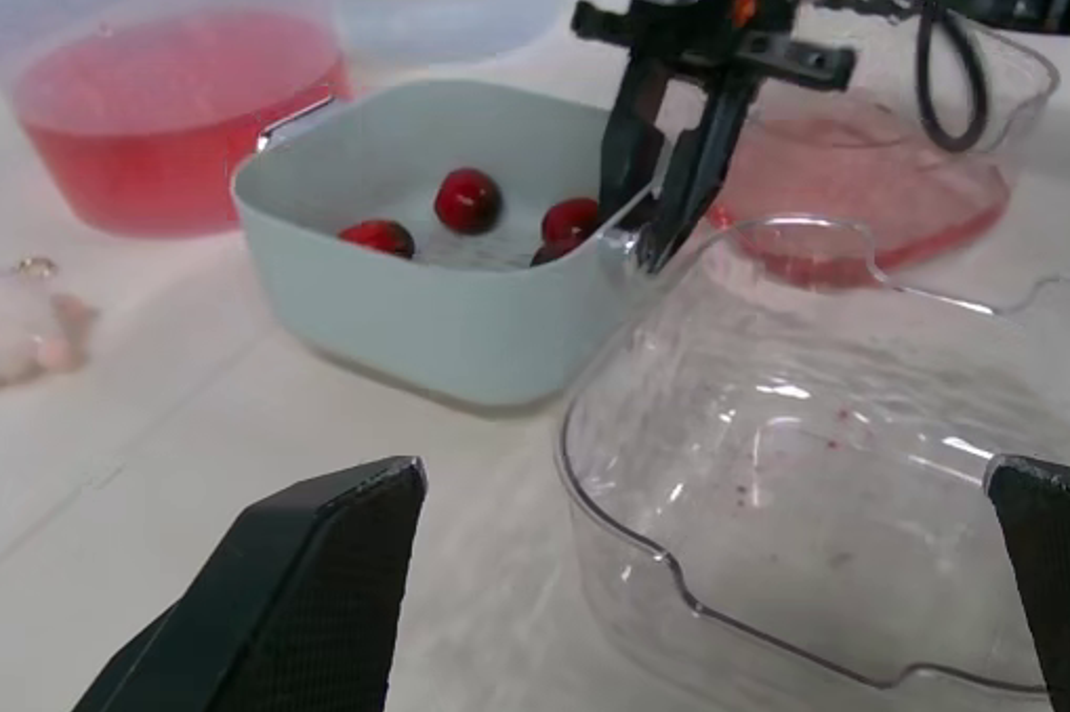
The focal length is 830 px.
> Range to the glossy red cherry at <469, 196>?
It's roughly 0.385 m from the lens.
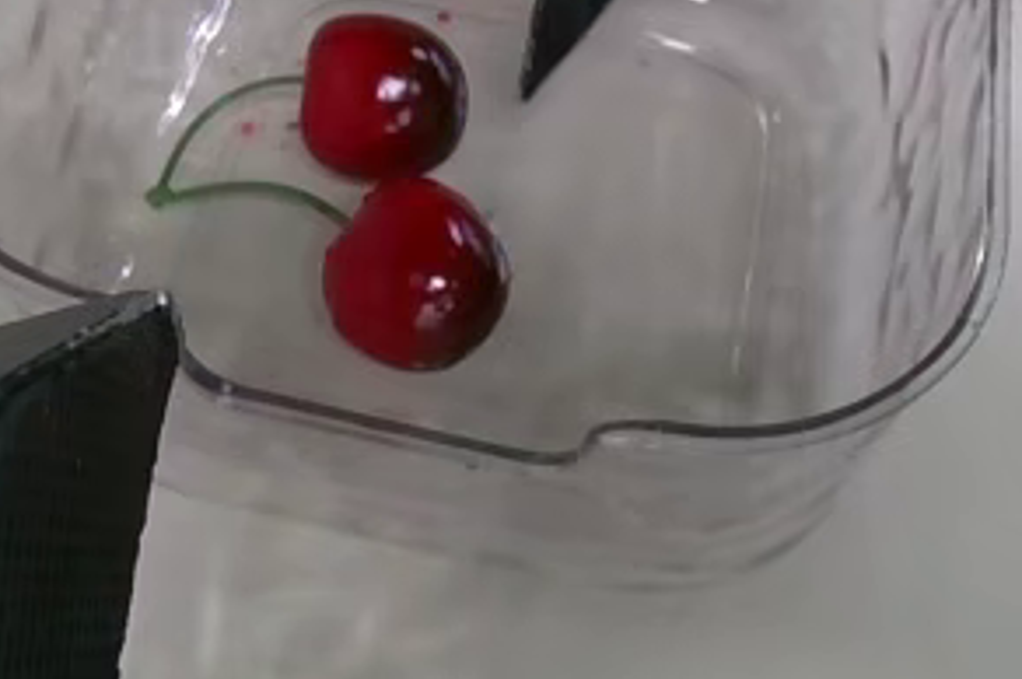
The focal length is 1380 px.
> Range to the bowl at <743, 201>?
It's roughly 0.268 m from the lens.
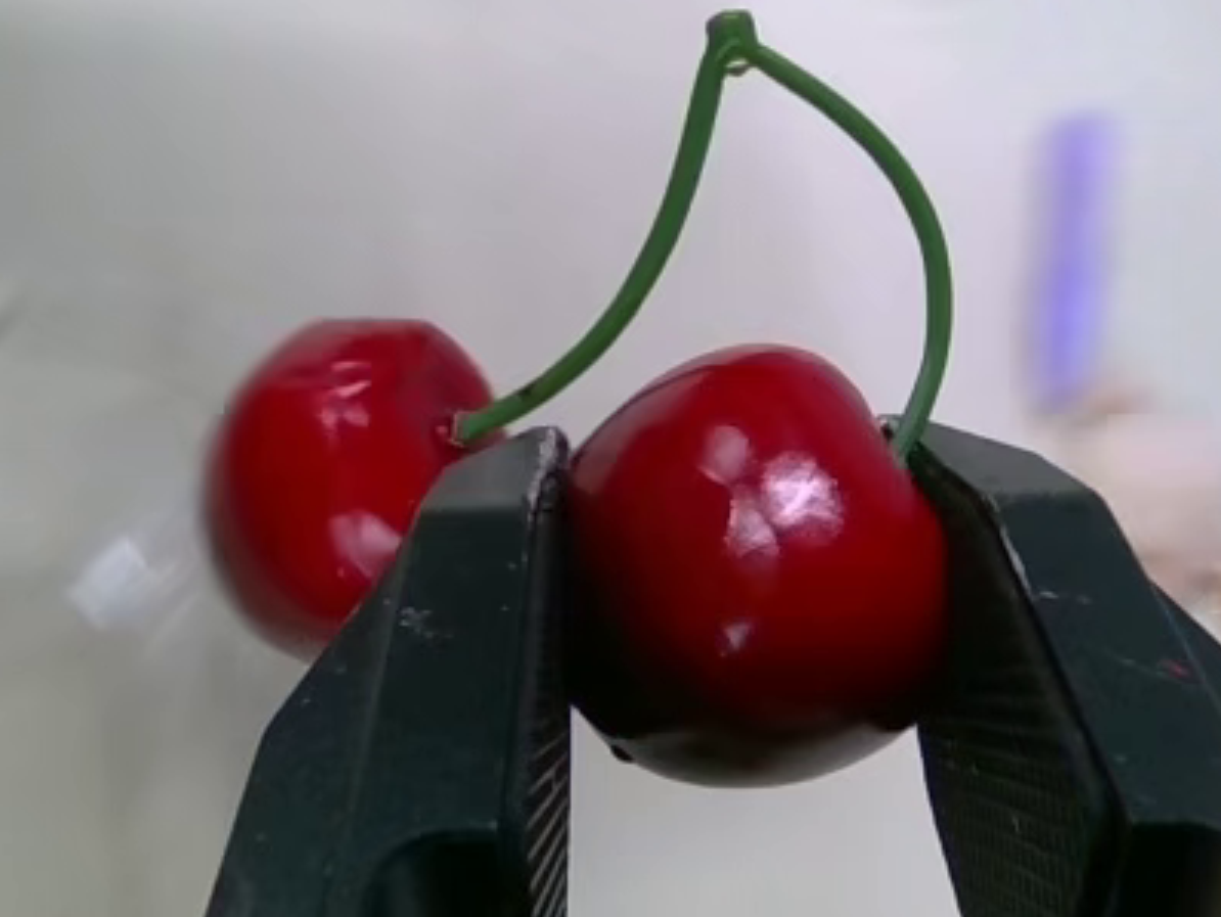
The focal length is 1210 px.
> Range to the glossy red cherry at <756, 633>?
It's roughly 0.075 m from the lens.
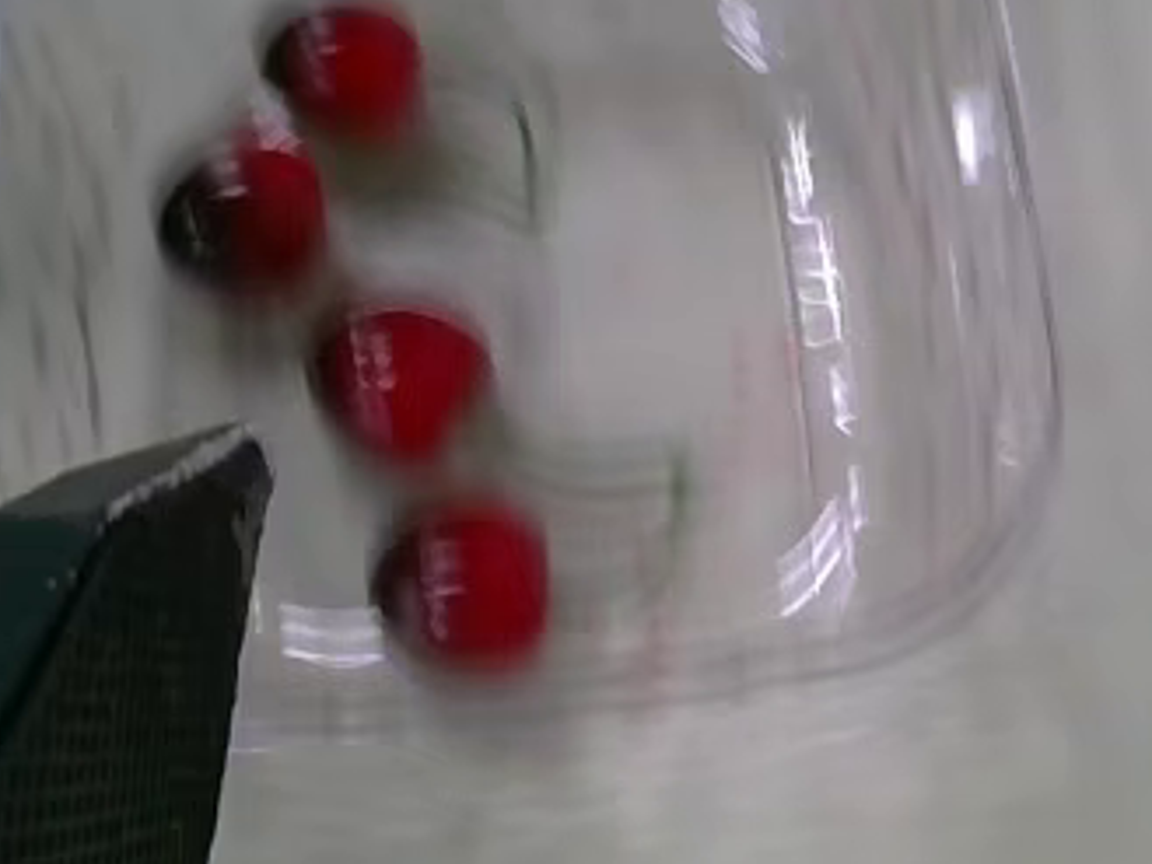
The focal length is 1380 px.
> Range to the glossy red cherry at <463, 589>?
It's roughly 0.220 m from the lens.
